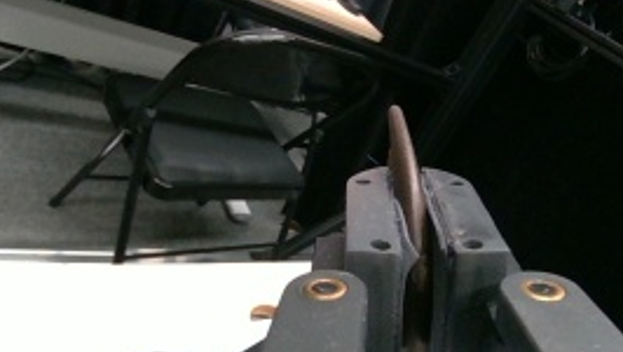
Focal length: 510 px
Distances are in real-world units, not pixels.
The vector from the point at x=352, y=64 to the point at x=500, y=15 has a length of 0.53 meters.
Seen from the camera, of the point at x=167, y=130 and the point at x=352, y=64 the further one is the point at x=167, y=130.
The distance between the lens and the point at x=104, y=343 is 0.42 meters.
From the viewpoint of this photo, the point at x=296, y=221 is 1.67 meters away.
